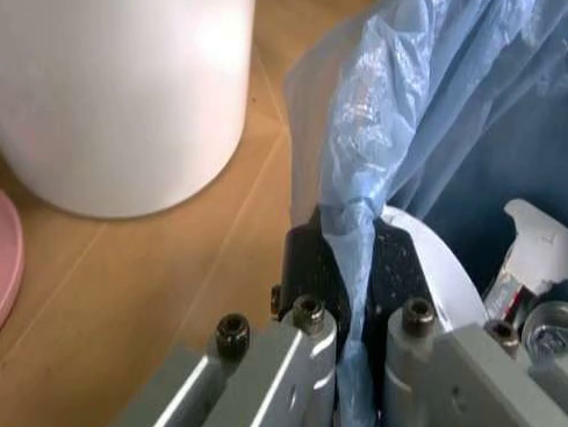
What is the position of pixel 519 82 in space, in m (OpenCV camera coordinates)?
(0.110, -0.046, 0.166)

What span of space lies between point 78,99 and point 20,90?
0.052m

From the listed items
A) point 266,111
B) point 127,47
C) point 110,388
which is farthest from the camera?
point 266,111

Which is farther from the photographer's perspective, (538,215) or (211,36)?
(211,36)

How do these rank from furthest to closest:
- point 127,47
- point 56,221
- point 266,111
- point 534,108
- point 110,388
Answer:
point 266,111, point 56,221, point 110,388, point 127,47, point 534,108

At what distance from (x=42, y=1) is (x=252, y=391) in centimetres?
34.1

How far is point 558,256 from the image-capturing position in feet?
0.666

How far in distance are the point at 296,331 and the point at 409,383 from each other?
0.099 feet

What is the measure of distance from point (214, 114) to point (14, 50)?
0.638 feet

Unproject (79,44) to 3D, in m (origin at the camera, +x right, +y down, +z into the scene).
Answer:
(-0.177, -0.110, 0.339)

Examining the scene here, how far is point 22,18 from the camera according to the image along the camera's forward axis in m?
0.323

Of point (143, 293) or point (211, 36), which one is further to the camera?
point (143, 293)

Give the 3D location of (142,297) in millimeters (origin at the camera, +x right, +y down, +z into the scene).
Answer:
(-165, 74, 452)

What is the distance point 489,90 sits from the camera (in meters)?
0.166

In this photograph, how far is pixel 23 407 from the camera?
0.385 metres

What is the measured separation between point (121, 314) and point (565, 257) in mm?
424

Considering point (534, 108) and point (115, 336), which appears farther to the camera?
point (115, 336)

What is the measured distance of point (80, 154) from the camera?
419 millimetres

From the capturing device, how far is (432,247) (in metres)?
0.204

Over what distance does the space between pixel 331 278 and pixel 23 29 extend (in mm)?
346

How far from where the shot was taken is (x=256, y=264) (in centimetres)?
49.5

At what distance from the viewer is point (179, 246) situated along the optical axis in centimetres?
48.9

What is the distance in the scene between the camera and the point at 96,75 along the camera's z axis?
1.178 ft
